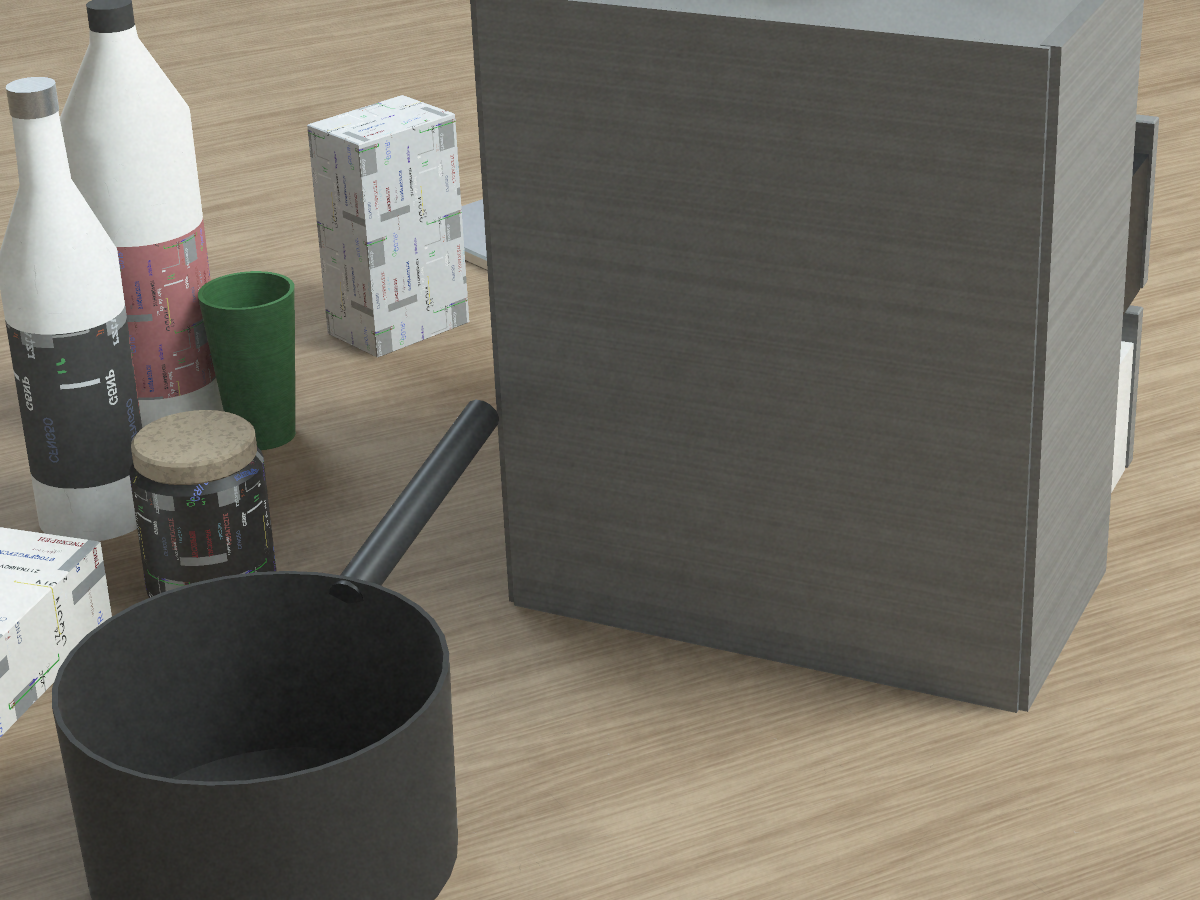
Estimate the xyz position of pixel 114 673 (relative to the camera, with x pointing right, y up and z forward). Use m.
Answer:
(-0.257, -0.118, 1.278)

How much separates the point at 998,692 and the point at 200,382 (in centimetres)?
63.0

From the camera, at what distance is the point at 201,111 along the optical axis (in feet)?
7.694

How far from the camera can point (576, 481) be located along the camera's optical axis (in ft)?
4.684

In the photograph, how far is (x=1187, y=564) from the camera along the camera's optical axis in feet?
4.932

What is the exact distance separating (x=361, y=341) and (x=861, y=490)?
595 millimetres

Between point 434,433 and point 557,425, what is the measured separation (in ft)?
0.997

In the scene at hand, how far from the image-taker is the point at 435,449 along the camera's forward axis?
4.548 ft

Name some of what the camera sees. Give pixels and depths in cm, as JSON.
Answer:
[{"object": "box", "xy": [389, 224], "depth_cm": 178.7}, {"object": "pot", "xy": [270, 714], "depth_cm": 134.4}]

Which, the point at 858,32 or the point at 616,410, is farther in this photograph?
the point at 616,410

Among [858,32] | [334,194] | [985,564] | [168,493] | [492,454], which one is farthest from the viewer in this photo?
[334,194]

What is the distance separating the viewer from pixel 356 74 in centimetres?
242.8

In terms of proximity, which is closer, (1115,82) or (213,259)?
(1115,82)

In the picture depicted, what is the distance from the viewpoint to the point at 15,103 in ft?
4.828

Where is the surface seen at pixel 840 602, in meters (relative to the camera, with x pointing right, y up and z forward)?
(0.138, -0.087, 1.383)

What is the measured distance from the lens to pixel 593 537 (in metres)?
1.440

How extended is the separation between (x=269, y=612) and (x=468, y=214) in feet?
2.579

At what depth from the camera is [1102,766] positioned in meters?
1.315
